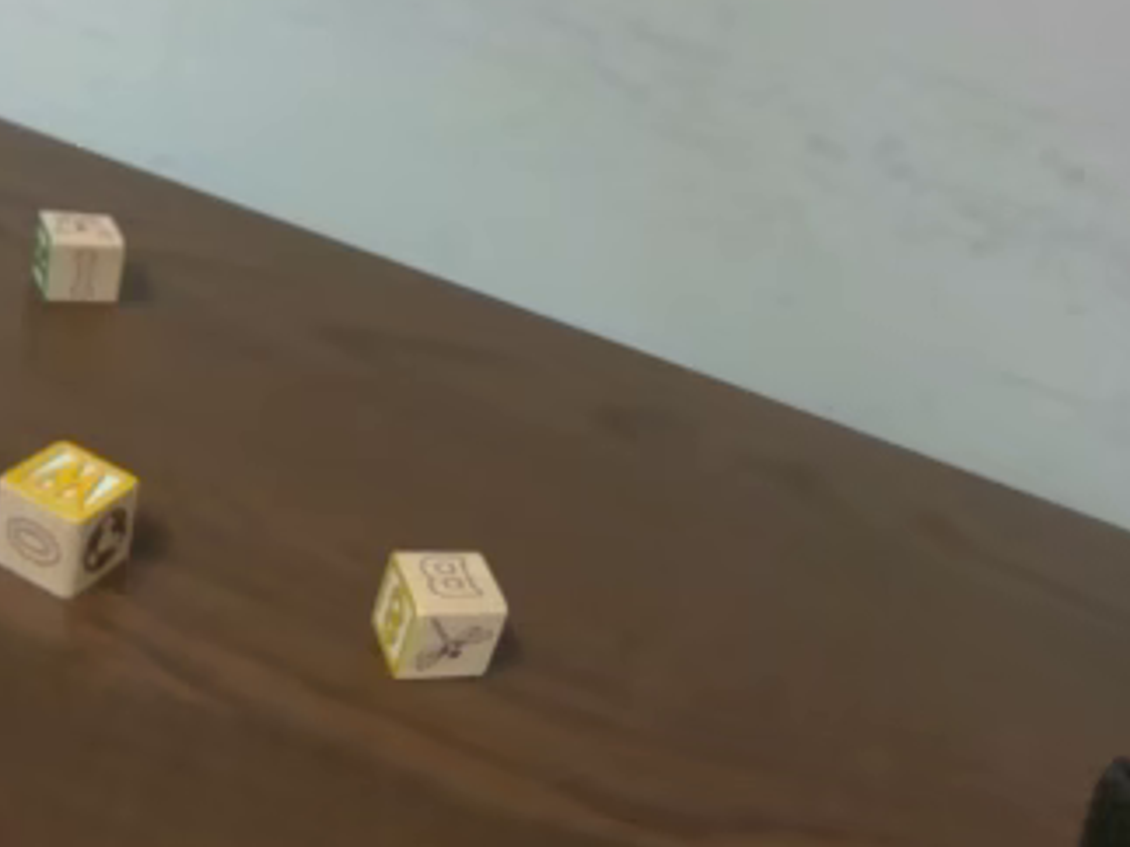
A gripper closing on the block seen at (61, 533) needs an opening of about 0.04 metres.
